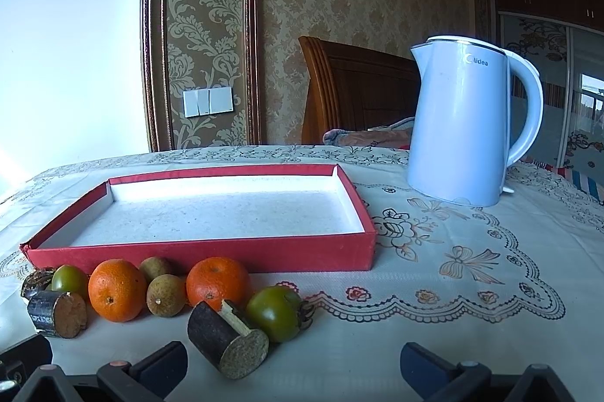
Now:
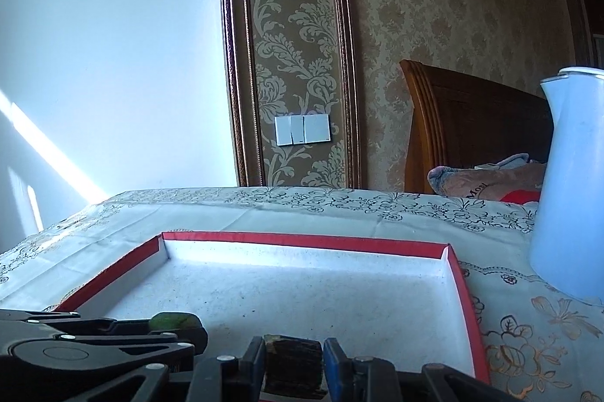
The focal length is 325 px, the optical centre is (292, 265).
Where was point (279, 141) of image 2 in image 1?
[187, 113]
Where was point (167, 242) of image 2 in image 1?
[113, 187]
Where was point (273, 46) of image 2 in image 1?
[184, 27]
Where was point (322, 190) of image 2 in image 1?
[230, 147]
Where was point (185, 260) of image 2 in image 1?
[129, 200]
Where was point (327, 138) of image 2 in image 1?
[230, 109]
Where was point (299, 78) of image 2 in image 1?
[206, 55]
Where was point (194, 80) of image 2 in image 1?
[111, 60]
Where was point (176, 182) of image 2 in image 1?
[93, 158]
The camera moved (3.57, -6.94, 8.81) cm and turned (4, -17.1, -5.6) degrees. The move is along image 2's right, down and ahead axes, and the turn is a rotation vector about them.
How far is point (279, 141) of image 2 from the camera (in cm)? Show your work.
In image 1: (187, 113)
Lens distortion: too large to triangulate
Estimated depth ≈ 91.6 cm
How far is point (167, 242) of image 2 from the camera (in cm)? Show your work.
In image 1: (113, 187)
Lens distortion: too large to triangulate
Estimated depth ≈ 35.9 cm
